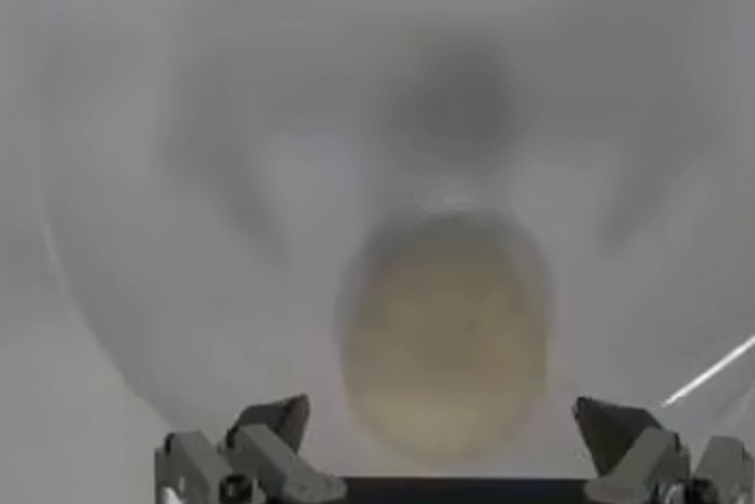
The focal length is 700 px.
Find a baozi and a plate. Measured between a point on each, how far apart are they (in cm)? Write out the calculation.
Baozi: at (442, 335), depth ≈ 28.3 cm
Plate: at (189, 170), depth ≈ 27.0 cm
Gap across the image ≈ 11.7 cm
Depth gap = 28.3 − 27.0 = 1.3 cm
Total distance = √(gap across the image² + depth gap²) = √(11.7² + 1.3²) = 11.8 cm
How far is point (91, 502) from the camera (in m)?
0.283
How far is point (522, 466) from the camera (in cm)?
28.7
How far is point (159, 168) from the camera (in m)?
0.267
